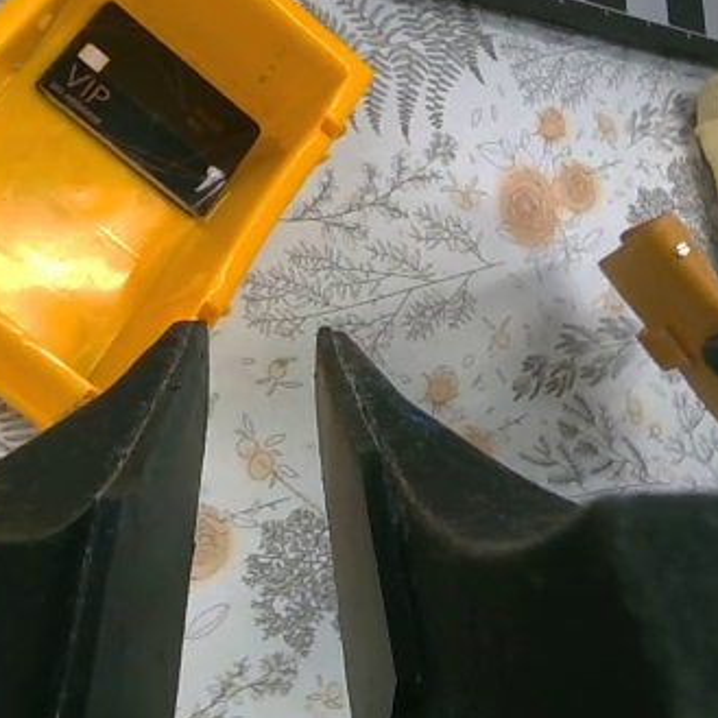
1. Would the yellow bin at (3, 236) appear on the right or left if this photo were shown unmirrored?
left
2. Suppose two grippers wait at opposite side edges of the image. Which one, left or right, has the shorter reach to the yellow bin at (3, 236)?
left
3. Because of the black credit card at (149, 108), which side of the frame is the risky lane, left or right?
left
